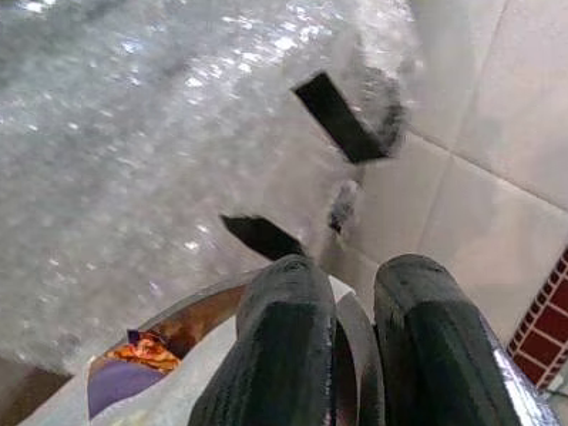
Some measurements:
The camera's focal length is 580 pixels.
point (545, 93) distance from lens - 61.3 centimetres.
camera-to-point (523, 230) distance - 69.5 centimetres.
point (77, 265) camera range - 24.6 centimetres.
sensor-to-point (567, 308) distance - 69.2 centimetres.
